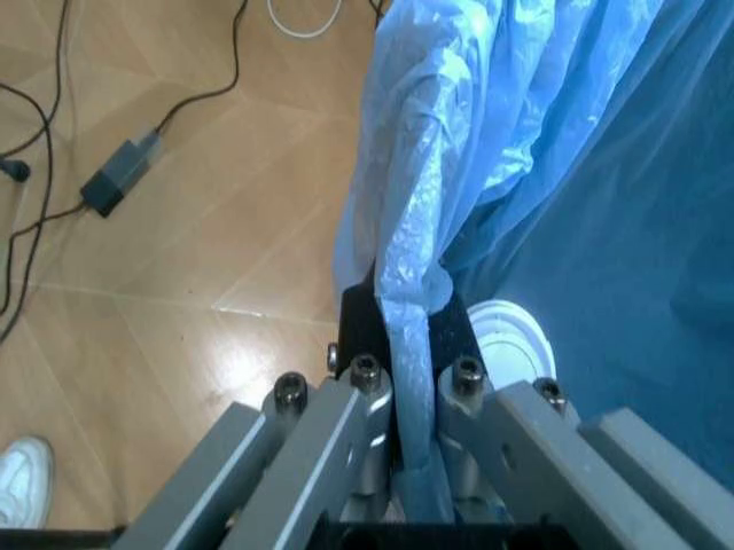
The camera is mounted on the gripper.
Along the camera's viewing axis, the power adapter located at column 116, row 185 is thirty inches out.
The surface at column 84, row 407 sits twenty-seven inches from the camera.
The estimated depth of the surface at column 188, row 409 from the camera is twenty-eight inches.
The range from the camera to the surface at column 21, row 229 is twenty-eight inches.
